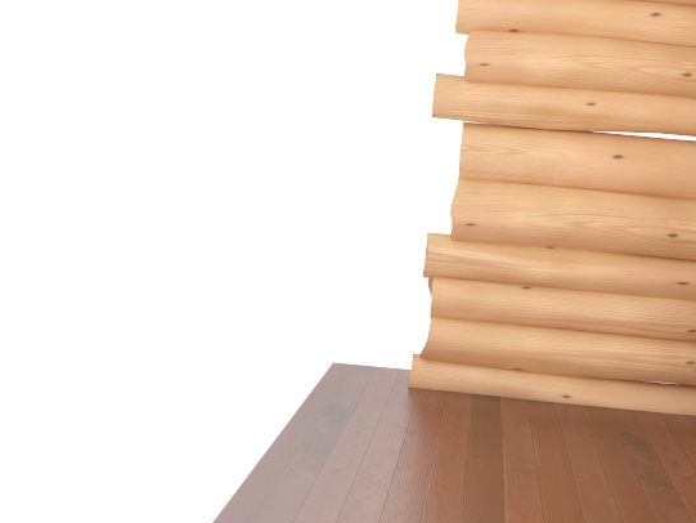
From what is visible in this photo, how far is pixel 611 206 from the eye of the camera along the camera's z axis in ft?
26.4

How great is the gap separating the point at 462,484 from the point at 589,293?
2596 mm

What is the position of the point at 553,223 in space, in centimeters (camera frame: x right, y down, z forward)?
(147, -27, 808)

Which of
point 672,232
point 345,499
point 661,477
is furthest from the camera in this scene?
point 672,232

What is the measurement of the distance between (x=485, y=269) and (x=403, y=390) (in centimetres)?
105

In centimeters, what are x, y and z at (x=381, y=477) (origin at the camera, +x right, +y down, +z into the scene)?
(18, 114, 615)

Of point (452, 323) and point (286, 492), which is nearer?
point (286, 492)

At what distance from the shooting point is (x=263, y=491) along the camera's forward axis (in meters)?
5.79

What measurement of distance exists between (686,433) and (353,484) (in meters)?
2.75

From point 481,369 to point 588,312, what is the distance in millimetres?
885

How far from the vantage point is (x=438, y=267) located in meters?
8.33

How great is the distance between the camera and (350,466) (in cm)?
631

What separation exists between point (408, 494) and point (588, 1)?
393 centimetres

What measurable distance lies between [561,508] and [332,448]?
1446mm

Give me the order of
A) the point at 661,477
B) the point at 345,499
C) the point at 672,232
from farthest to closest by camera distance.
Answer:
the point at 672,232, the point at 661,477, the point at 345,499

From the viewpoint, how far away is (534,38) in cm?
805

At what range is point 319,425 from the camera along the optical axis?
282 inches

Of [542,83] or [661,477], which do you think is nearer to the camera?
[661,477]

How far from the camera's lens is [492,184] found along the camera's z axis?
8.24m

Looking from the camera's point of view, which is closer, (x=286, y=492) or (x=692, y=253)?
(x=286, y=492)

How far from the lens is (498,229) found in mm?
8167

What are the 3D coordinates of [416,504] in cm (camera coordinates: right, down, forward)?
(34, 120, 573)

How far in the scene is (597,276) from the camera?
8139 millimetres
